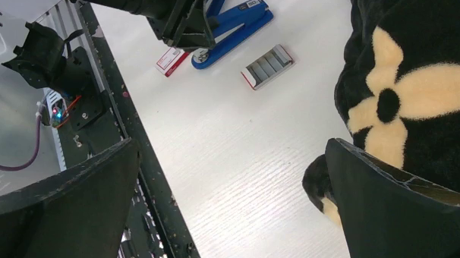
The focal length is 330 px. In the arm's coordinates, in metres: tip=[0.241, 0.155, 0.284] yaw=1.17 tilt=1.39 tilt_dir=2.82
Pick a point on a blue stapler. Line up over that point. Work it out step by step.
Blue stapler: pixel (235, 23)
Spot straight below the gripper: (317, 226)
Error right in the picture: about -0.085 m
Error up in the picture: about 0.296 m
Picture right, in the arm's axes = (cos(yaw), sin(yaw)) = (cos(1.17), sin(1.17)) = (0.390, 0.921)
Picture up, in the arm's axes = (-sin(yaw), cos(yaw)) = (-0.921, 0.390)
Move = error right * picture right + error up * picture up = -0.085 * (0.390, 0.921) + 0.296 * (-0.921, 0.390) = (-0.306, 0.037) m
Goal = tip + move = (0.241, 0.155) + (-0.306, 0.037) = (-0.065, 0.192) m
Length of the move = sqrt((-0.306)^2 + 0.037^2) = 0.308 m
Already lined up (within 0.02 m)? 0.308 >= 0.02, so no
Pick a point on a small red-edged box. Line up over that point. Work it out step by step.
Small red-edged box: pixel (166, 64)
Spot straight below the gripper: (317, 226)
Error right in the picture: about -0.225 m
Error up in the picture: about 0.275 m
Picture right, in the arm's axes = (cos(yaw), sin(yaw)) = (cos(1.17), sin(1.17)) = (0.390, 0.921)
Picture up, in the arm's axes = (-sin(yaw), cos(yaw)) = (-0.921, 0.390)
Move = error right * picture right + error up * picture up = -0.225 * (0.390, 0.921) + 0.275 * (-0.921, 0.390) = (-0.341, -0.100) m
Goal = tip + move = (0.241, 0.155) + (-0.341, -0.100) = (-0.100, 0.055) m
Length of the move = sqrt((-0.341)^2 + (-0.100)^2) = 0.355 m
Already lined up (within 0.02 m)? 0.355 >= 0.02, so no
